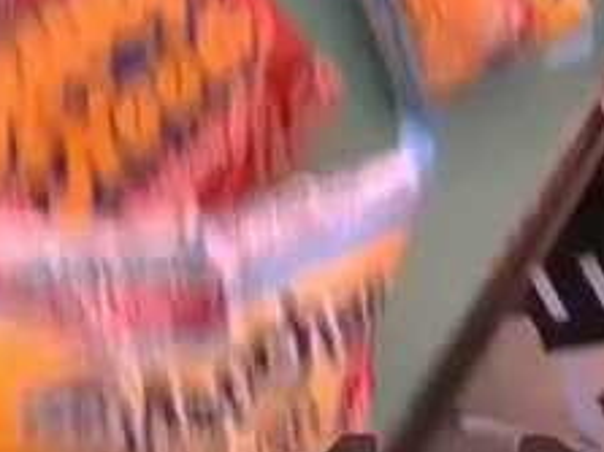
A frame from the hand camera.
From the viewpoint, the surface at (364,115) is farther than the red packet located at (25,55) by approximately 5.7 inches.
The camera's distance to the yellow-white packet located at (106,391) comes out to 5.5 inches.
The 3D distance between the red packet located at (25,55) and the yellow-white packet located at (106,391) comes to 2.8 inches.
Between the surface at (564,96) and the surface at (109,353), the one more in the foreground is the surface at (109,353).
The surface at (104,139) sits 7.3 inches from the camera.
